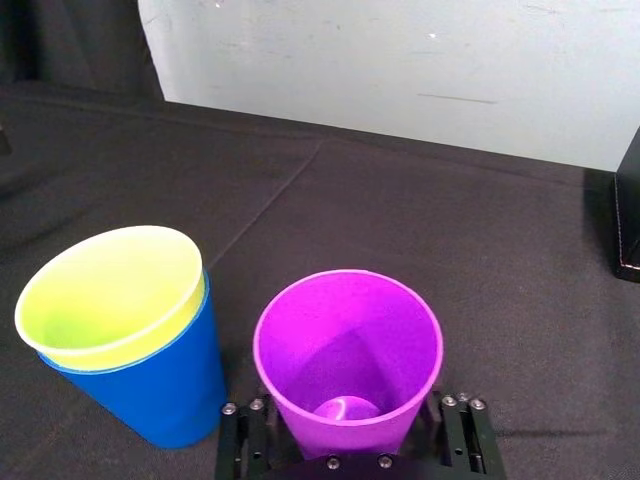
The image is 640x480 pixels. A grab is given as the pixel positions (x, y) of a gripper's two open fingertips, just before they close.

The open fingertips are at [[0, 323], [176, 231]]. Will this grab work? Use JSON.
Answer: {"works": false, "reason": "slips"}

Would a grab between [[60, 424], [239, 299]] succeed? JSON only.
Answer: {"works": true}

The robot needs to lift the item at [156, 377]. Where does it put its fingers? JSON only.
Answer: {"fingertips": [[23, 389], [230, 278]]}

